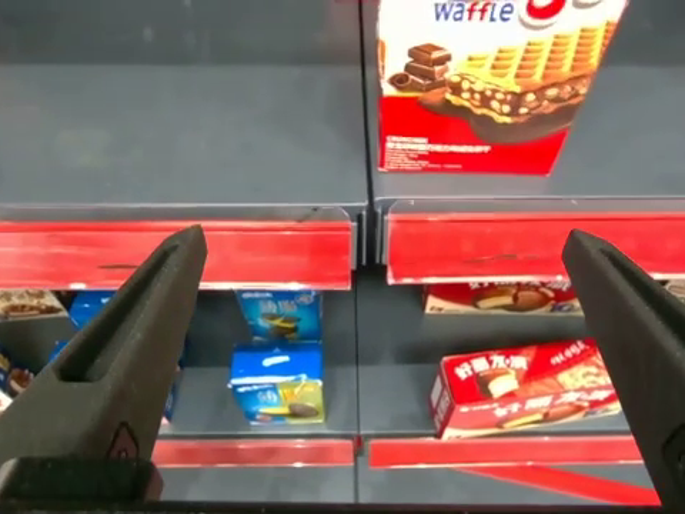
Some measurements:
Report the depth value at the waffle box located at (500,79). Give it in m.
0.203m
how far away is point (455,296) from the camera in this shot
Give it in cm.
62.5cm
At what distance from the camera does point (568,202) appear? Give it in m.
0.240m
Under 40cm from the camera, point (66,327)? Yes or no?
no
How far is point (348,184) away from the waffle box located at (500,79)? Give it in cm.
9.3cm
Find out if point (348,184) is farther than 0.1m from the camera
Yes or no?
yes
